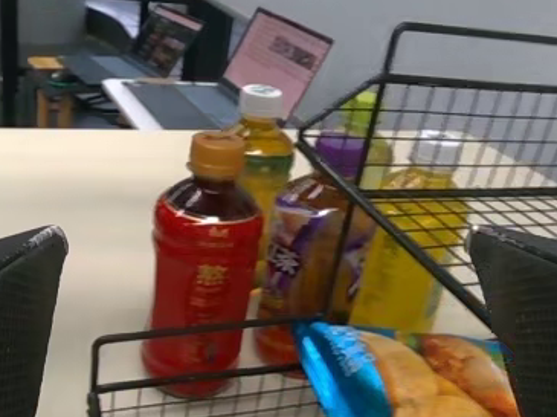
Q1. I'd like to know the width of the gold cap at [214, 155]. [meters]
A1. 0.03 m

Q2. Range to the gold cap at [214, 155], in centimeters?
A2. 32 cm

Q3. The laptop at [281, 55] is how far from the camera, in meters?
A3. 1.31 m

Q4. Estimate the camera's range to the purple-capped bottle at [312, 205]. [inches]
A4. 14 in

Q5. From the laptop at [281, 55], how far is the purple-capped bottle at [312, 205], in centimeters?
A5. 100 cm

